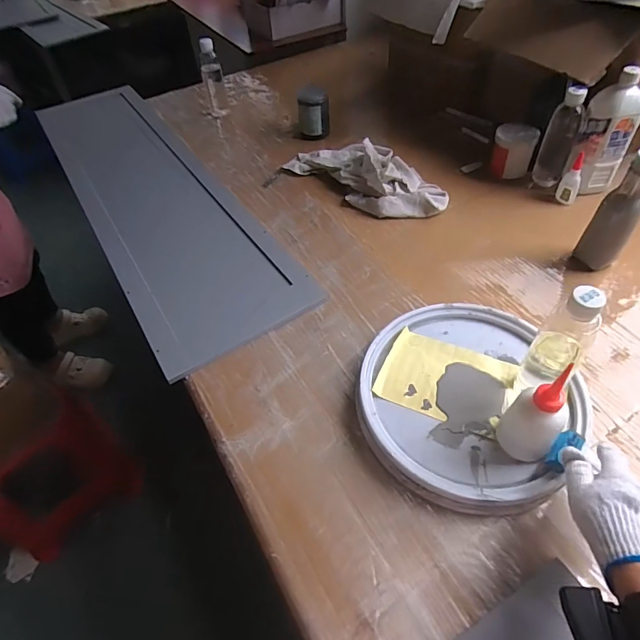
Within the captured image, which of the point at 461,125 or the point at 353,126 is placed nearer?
the point at 461,125

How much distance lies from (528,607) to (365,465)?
221 millimetres

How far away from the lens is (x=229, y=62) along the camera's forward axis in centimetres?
153.0

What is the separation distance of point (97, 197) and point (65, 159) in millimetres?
230

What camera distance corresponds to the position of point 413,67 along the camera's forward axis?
46.32 inches

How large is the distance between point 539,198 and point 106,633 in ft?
5.906

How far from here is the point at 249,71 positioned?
61.94 inches

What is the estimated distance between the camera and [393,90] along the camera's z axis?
124.2 cm

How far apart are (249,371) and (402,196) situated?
48.6 centimetres

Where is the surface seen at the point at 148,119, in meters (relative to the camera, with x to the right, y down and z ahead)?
(-0.511, -0.596, 1.259)

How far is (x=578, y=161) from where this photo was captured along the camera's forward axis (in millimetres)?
839

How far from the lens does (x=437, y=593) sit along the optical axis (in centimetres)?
46.1

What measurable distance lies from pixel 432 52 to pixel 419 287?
2.471 feet

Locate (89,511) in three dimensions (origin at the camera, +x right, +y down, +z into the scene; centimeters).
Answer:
(-70.9, 58.8, 130.2)

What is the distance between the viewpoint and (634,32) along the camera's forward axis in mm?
759

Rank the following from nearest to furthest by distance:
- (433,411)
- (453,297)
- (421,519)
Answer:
1. (421,519)
2. (433,411)
3. (453,297)

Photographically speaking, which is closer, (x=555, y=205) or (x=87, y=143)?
(x=555, y=205)

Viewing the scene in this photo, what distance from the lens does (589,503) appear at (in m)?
0.393

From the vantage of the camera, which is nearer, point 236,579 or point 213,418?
point 213,418

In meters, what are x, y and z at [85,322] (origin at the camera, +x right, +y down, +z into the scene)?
(-0.997, 0.010, 1.795)

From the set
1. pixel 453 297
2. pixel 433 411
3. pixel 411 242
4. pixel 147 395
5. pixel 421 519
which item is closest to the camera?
pixel 421 519

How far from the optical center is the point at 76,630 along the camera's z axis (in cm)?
134.8

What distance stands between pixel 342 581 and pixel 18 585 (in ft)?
4.350
